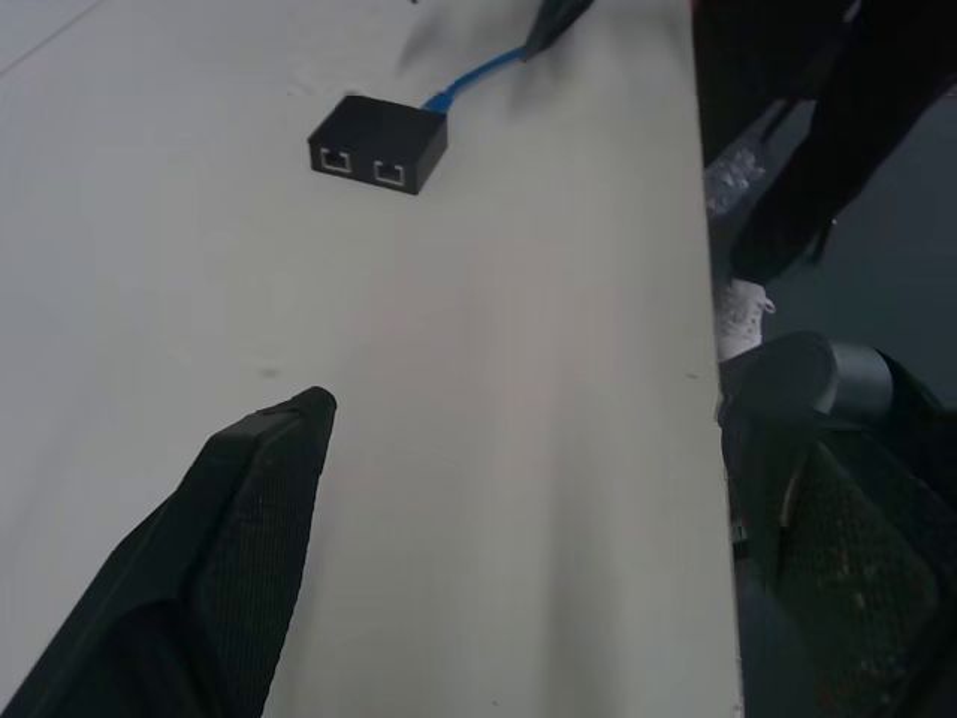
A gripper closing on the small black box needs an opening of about six centimetres.
